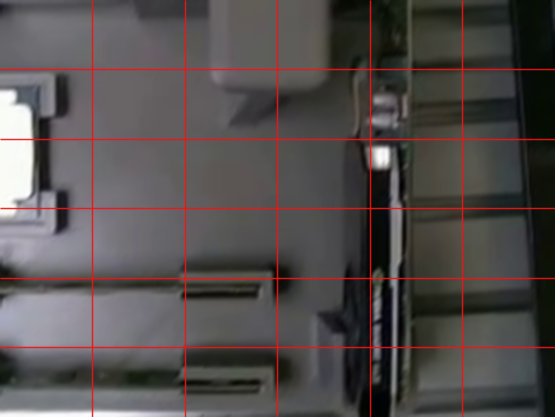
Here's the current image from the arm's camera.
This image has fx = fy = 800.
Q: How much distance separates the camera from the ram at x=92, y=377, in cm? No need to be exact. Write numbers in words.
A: Thirty-two centimetres.
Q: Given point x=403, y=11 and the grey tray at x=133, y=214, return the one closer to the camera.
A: Point x=403, y=11.
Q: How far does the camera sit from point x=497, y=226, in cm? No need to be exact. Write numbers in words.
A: Thirty-five centimetres.
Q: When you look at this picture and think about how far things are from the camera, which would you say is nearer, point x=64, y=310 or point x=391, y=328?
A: Point x=391, y=328.
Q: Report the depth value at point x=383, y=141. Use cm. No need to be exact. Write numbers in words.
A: Twenty-seven centimetres.
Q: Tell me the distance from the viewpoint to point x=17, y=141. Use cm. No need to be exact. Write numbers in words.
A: Thirty-one centimetres.
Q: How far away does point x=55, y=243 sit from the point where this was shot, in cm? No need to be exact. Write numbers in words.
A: Thirty-two centimetres.
